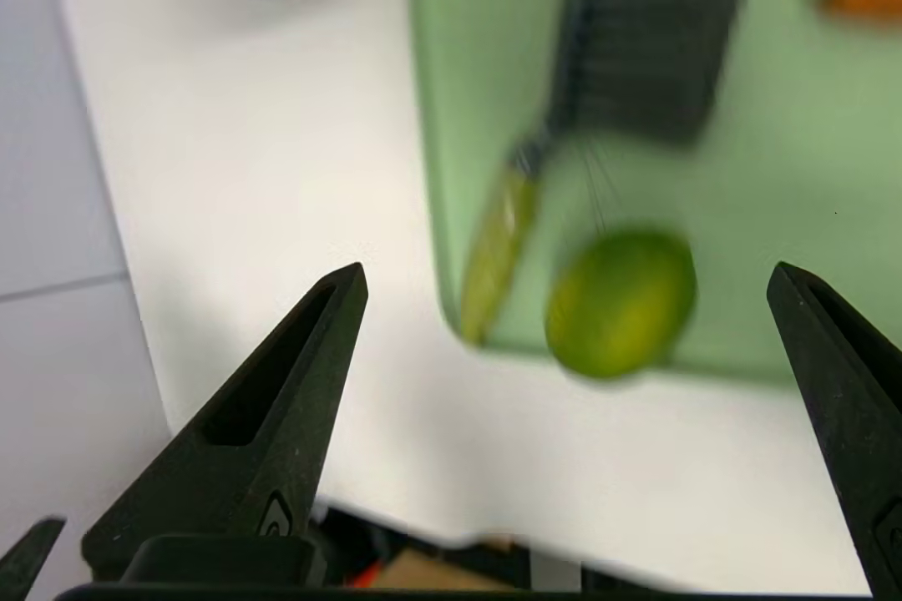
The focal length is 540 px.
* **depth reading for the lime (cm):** 23.2
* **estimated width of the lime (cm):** 6.0
